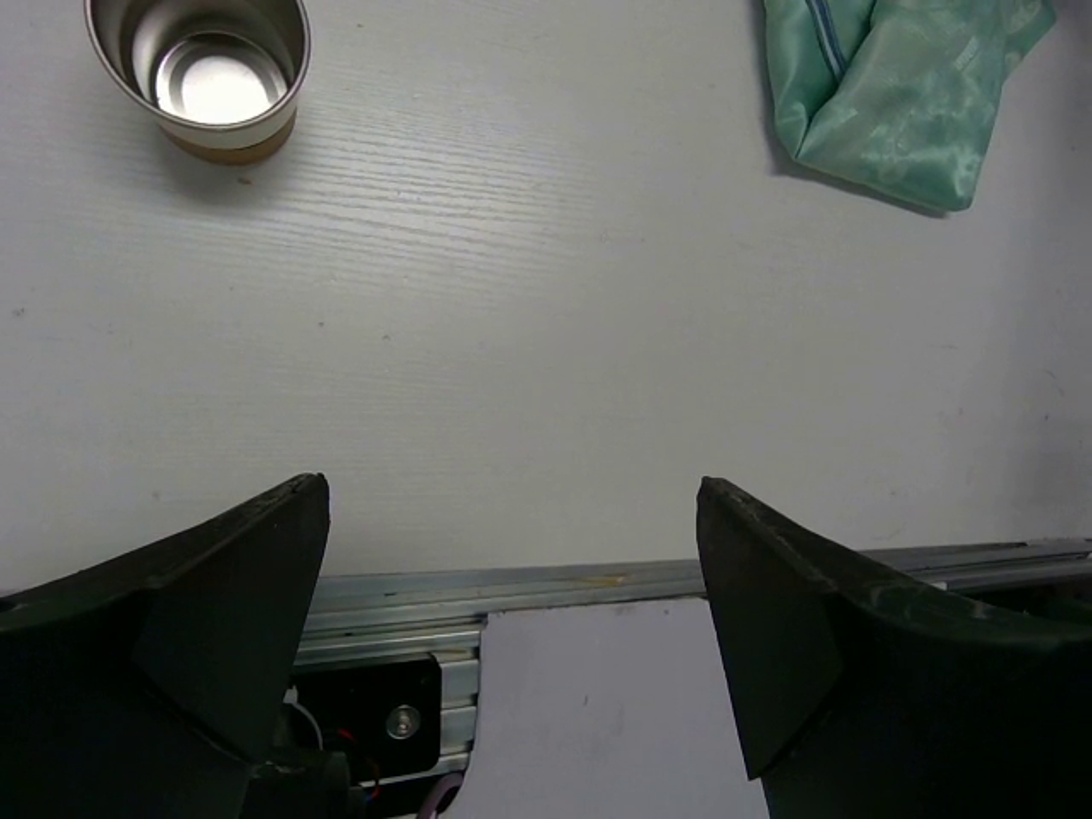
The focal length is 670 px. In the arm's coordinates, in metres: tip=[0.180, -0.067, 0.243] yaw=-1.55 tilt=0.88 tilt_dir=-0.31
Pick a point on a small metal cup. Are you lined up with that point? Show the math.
Small metal cup: pixel (214, 67)
Going straight down, the gripper lands at: (368, 417)
Offset right in the image ~ -0.073 m
Offset up in the image ~ 0.175 m
Image right, in the arm's axes = (cos(yaw), sin(yaw)) = (cos(-1.55), sin(-1.55)) = (0.021, -1.000)
Image up, in the arm's axes = (-sin(yaw), cos(yaw)) = (1.000, 0.021)
Move = offset right * image right + offset up * image up = -0.073 * (0.021, -1.000) + 0.175 * (1.000, 0.021) = (0.173, 0.077) m
Goal = tip + move = (0.180, -0.067) + (0.173, 0.077) = (0.353, 0.010) m
Length of the move = sqrt(0.173**2 + 0.077**2) = 0.189 m
Lined up (within 0.02 m)? 0.189 >= 0.02, so no
